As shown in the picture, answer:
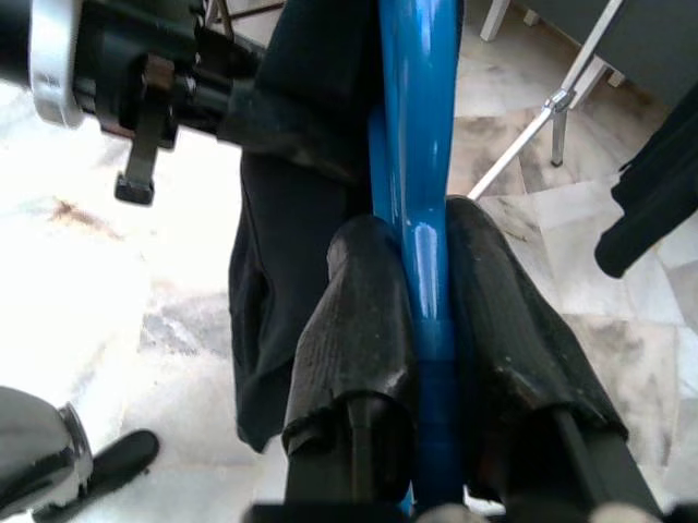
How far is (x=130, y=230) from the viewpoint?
962 millimetres

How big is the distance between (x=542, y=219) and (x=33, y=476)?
1134 millimetres

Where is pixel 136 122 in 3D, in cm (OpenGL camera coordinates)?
(-7.4, 4.6, -15.3)

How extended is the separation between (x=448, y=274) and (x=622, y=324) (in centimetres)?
113.0

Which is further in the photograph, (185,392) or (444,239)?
(185,392)

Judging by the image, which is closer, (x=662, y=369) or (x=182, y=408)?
(x=182, y=408)

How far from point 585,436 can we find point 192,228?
1.001 metres

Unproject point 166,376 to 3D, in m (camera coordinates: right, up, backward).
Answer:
(-0.336, -0.224, -0.806)

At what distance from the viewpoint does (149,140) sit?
153 mm

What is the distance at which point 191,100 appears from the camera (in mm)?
147

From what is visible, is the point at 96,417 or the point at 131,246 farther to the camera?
the point at 131,246

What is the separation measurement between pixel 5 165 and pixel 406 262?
1.250m

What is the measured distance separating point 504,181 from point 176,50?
117.6 centimetres

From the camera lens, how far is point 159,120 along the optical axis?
0.492 feet

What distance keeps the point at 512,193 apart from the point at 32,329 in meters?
1.146

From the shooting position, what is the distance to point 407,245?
0.072 meters

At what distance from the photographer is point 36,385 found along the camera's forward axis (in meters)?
0.779

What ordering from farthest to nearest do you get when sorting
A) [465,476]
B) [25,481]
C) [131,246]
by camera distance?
[131,246] > [25,481] > [465,476]

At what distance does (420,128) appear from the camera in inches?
2.57

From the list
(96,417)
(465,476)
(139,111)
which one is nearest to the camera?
(465,476)

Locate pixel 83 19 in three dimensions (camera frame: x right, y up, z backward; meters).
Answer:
(-0.082, 0.073, -0.135)

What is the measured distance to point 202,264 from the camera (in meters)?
0.939

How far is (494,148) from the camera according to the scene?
126.6cm
